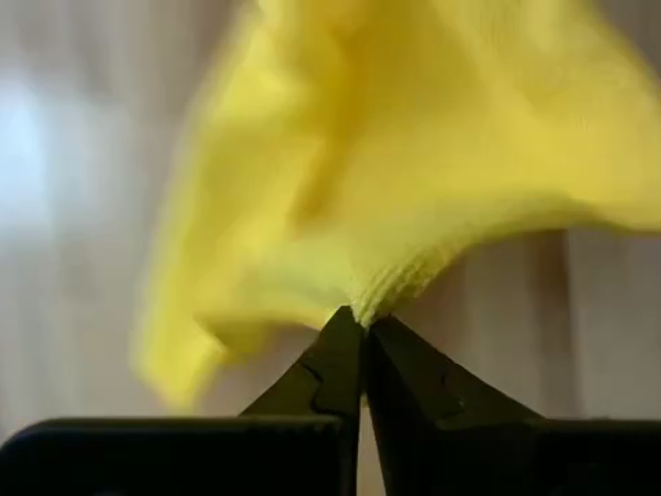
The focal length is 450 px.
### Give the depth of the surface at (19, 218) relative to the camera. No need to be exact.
Close to 0.29 m.

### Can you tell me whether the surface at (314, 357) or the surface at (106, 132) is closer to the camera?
The surface at (314, 357), by the look of it.

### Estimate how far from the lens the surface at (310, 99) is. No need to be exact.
It's 0.19 m away.

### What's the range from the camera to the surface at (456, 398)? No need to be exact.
0.06 m from the camera.

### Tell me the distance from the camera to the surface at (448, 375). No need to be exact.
Maybe 0.07 m.

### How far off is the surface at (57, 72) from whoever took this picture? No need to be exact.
Maybe 0.26 m.

